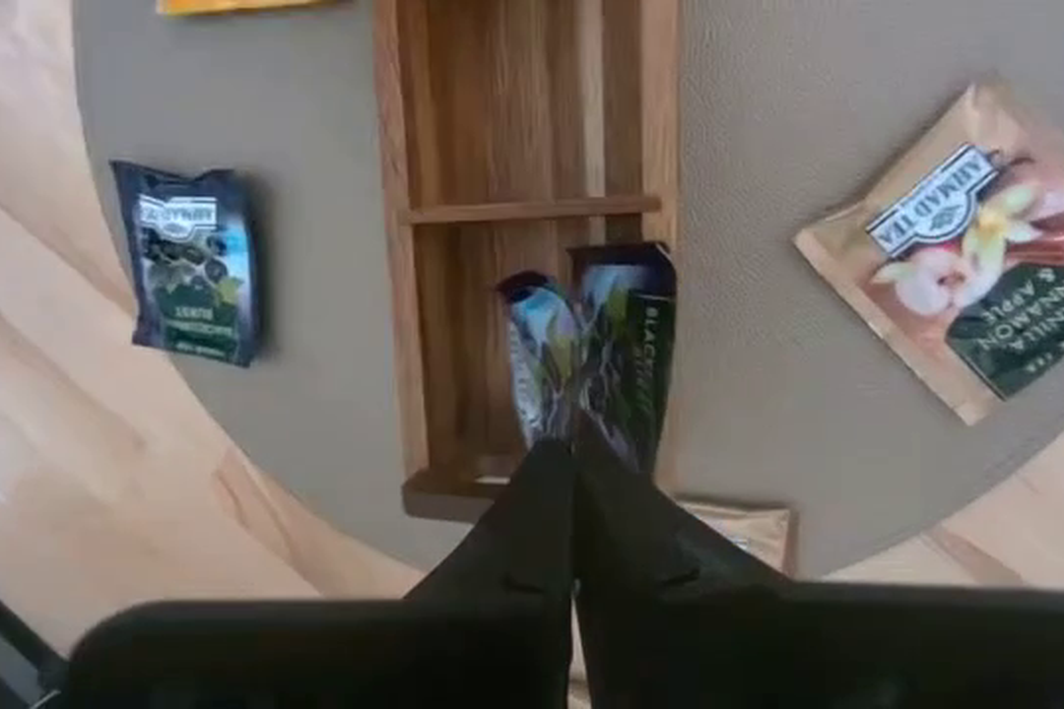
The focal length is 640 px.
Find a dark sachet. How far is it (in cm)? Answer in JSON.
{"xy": [188, 235], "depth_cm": 24.1}
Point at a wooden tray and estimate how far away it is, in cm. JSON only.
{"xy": [525, 81], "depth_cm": 19.7}
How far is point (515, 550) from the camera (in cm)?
6.7
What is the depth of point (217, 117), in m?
0.240
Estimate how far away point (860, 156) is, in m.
0.183
